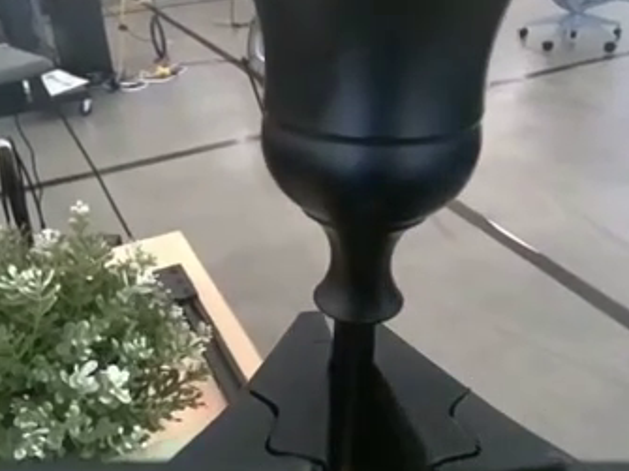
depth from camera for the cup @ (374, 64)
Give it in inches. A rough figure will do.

3 inches

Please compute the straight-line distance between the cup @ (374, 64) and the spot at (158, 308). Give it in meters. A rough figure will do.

0.32 meters

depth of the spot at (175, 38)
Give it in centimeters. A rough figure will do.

457 centimeters

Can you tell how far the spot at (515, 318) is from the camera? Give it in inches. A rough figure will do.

74 inches

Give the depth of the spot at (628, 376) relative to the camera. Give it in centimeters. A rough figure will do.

167 centimeters

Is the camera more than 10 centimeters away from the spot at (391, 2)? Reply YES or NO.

NO

